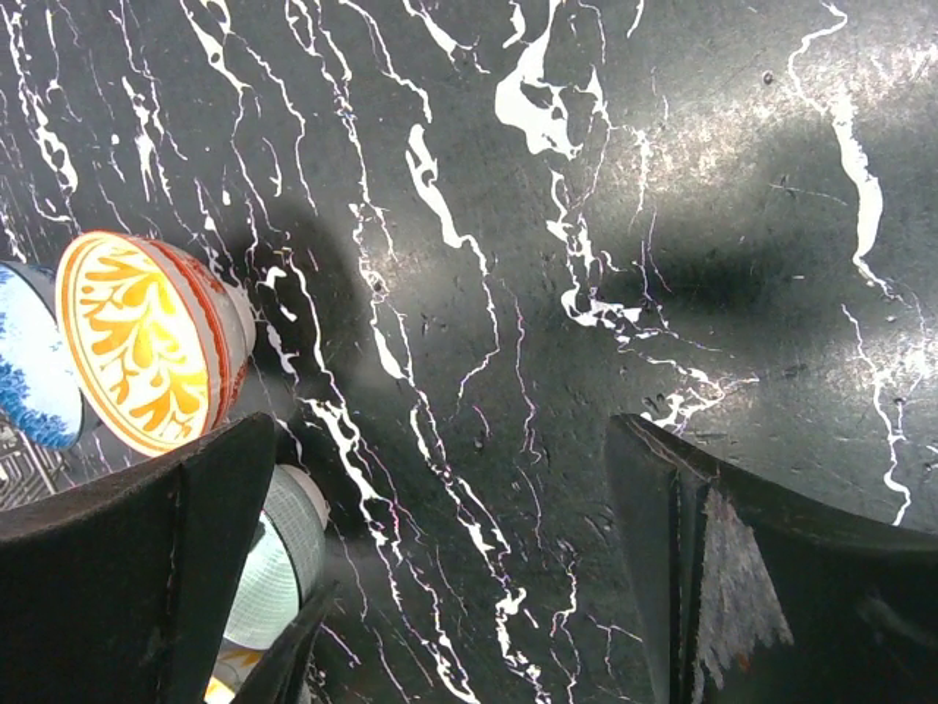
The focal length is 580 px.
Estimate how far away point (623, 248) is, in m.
0.212
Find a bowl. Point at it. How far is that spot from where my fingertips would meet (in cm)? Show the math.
Where the fingertips would meet: at (438, 422), depth: about 14.9 cm
Bowl: at (157, 333), depth: about 30.9 cm
Forward = object depth - fingertip depth = 30.9 - 14.9 = 16.0 cm
Right of the fingertips: about -16.1 cm
Down from the fingertips: about -3.0 cm
Total distance = sqrt(forward^2 + right^2 + down^2) = sqrt(16.0^2 + (-16.1)^2 + (-3.0)^2) = 22.9 cm
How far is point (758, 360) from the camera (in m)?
0.201
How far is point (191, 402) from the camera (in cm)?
30.8
